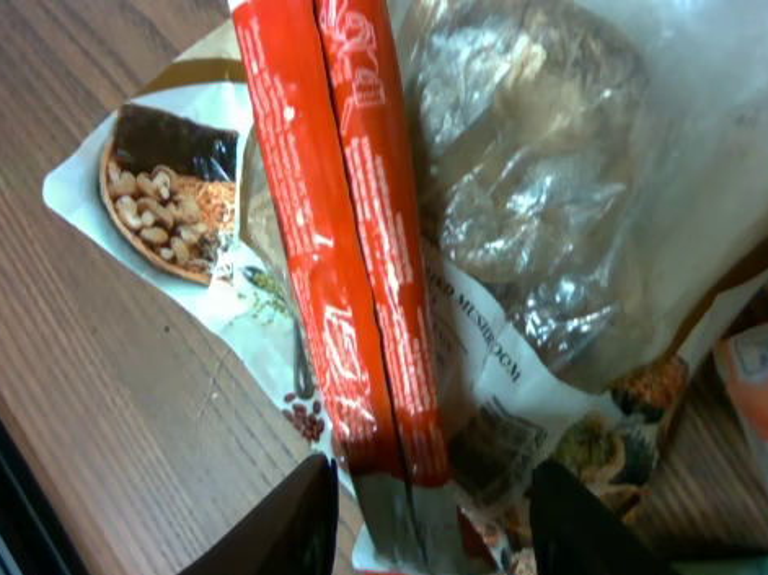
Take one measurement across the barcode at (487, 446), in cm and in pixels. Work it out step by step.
Physical span ≈ 1.4 cm
Endpoints: (466, 426), (522, 478)
Span in pixels = sqrt((522 - 466)^2 + (478 - 426)^2) = 76 px
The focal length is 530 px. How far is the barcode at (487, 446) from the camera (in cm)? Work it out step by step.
Depth = focal length * physical span / span in pixels = 530 * 1.4 / 76 = 9.8 cm
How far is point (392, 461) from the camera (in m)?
0.09
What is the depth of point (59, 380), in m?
0.21
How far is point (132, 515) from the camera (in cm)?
20.5
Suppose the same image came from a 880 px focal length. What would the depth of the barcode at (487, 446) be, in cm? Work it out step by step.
Depth = focal length * physical span / span in pixels = 880 * 1.4 / 76 = 16.2 cm
